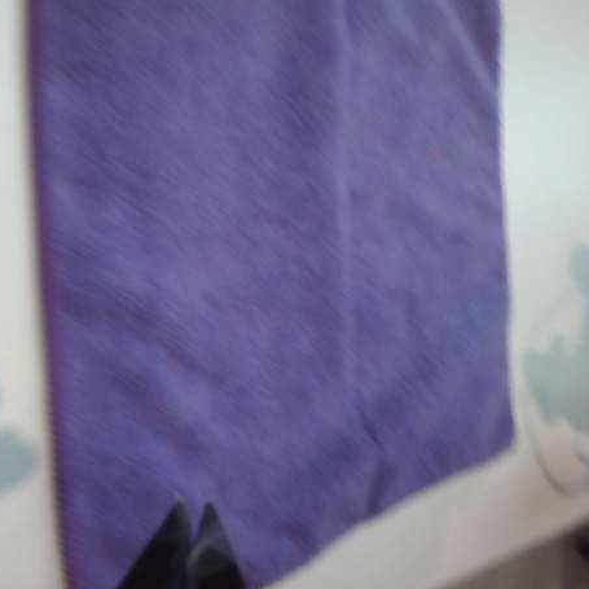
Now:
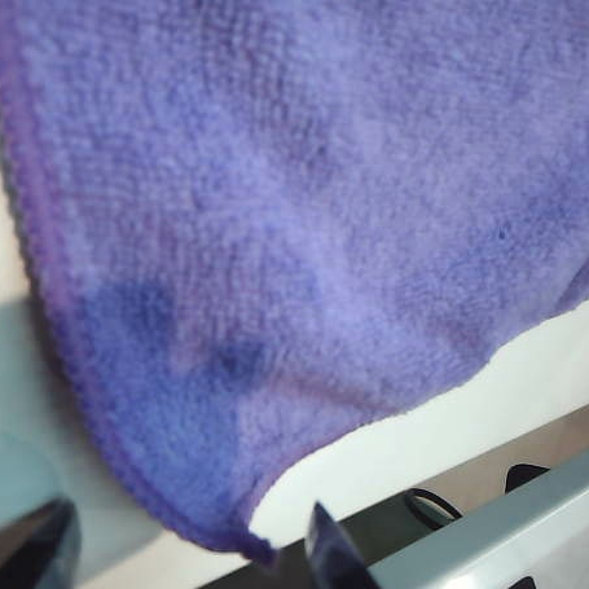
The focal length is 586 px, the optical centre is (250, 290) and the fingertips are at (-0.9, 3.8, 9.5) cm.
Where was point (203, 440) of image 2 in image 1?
out of view
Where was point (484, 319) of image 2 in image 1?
[308, 522]
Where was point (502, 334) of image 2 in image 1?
[322, 531]
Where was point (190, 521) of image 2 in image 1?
out of view
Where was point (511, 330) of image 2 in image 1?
[333, 530]
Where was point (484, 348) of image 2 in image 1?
[313, 541]
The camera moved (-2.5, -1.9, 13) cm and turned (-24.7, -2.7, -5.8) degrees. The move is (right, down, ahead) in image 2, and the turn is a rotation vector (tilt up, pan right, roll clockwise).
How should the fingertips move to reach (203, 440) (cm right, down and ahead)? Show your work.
Same point in image 1: out of view, so can't triangulate
Depth by eye ≈ 11.6 cm
Right of the camera = (x − centre x) × depth / focal length = (203 − 250) × 11.6 / 586 = -0.9 cm
Down from the camera = (y − centre y) × depth / focal length = (440 − 290) × 11.6 / 586 = 3.0 cm
From the fingertips = (right, down, depth) − fingertips = (-0.9, 3.0, 11.6) − (-0.9, 3.8, 9.5) = (0.0, -0.8, 2.1) cm
Between the fingers? no
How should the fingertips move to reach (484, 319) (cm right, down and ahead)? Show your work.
Same point in image 1: (308, 522)
Lens distortion: small
With the camera's turn undone = (308, 522) rotated by (24.7, 2.7, 5.8) degrees = (321, 265)
Disparity in x = 321 − 484 = -163 px
Pixels from centre = 321 − 250 = 71 px
Depth = (focal length × move right − pixels from centre × move ahead) / disparity = (586 × (-2.5) − 71 × 13) / (-163) = (-1465 − 923) / (-163) = -2388 / (-163) = 14.7 cm
Right of the camera = (x − centre x) × depth / focal length = (484 − 250) × 14.7 / 586 = 5.9 cm
Down from the camera = (y − centre y) × depth / focal length = (319 − 290) × 14.7 / 586 = 0.7 cm
From the fingertips = (right, down, depth) − fingertips = (5.9, 0.7, 14.7) − (-0.9, 3.8, 9.5) = (6.8, -3.1, 5.2) cm
Between the fingers? no
